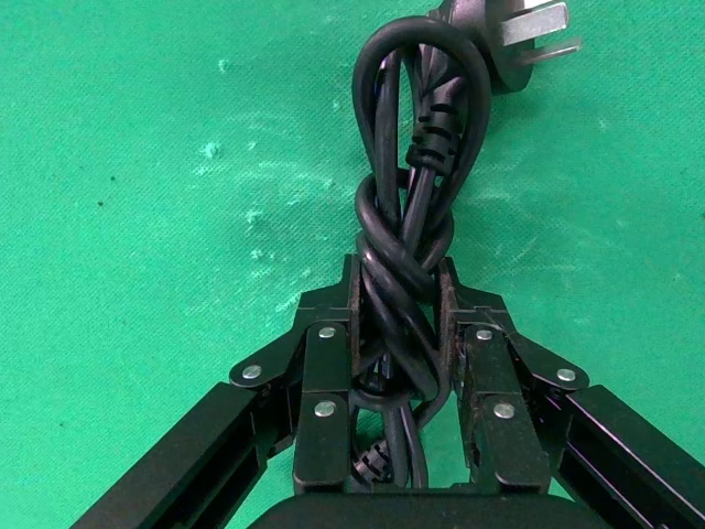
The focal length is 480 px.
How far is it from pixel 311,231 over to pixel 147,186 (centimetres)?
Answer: Roughly 6.5 centimetres.
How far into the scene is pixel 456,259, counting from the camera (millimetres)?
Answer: The depth is 176 millimetres.
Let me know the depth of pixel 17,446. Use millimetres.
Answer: It's about 213 millimetres away.
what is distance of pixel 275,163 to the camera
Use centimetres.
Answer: Its depth is about 17.6 centimetres.
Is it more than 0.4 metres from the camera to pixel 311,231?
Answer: no
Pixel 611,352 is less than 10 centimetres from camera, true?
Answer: no
